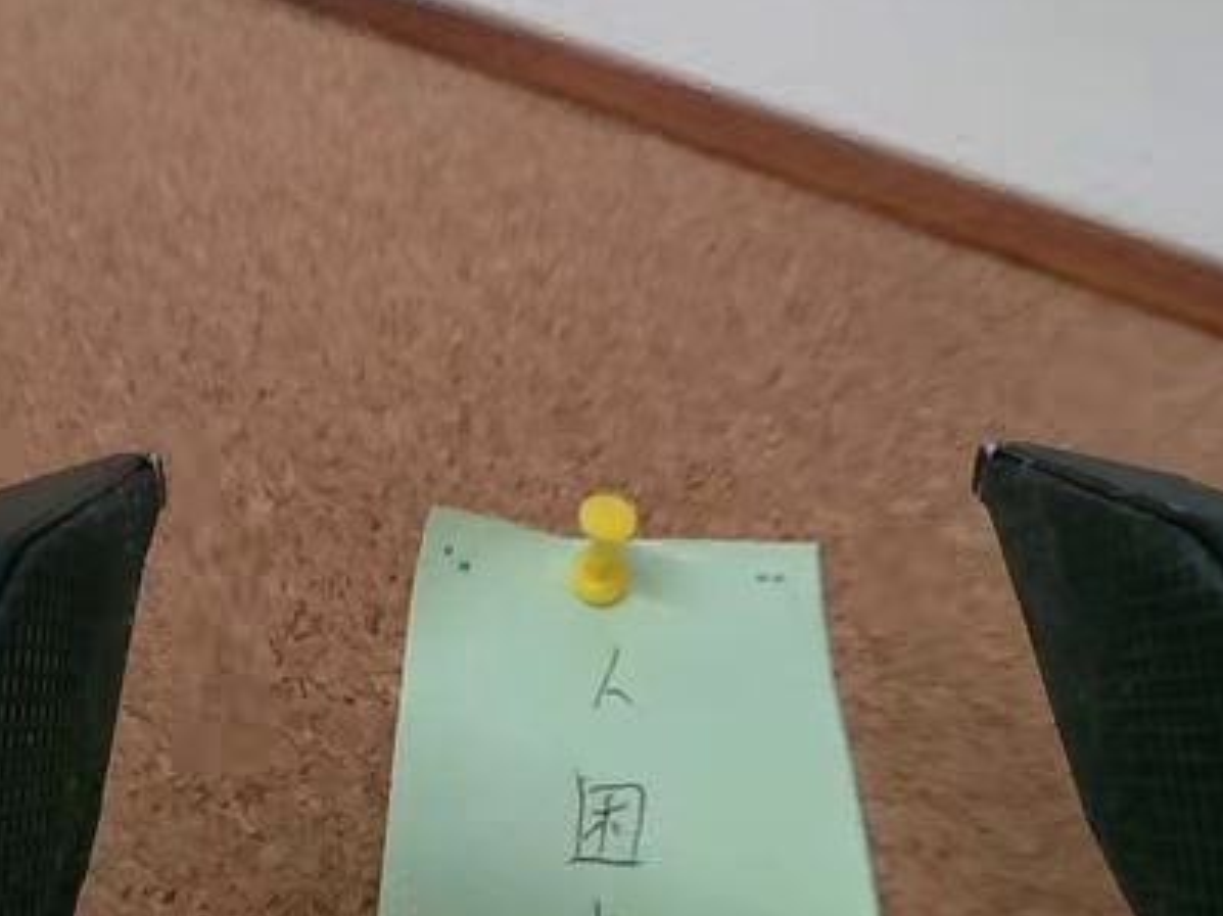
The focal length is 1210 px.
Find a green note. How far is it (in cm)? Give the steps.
Pixel: (636, 871)
Edges: (390, 811), (859, 811)
Size in pixels = 859 - 390 = 469 px
True size ≈ 5.1 cm
Distance from the camera = focal length * true size / size in pixels = 1210 * 5.1 / 469 = 13.2 cm
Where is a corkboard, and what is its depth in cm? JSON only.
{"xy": [38, 258], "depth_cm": 18.8}
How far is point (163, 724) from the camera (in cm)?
13.4
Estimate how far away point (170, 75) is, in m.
0.227
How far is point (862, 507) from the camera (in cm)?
16.1
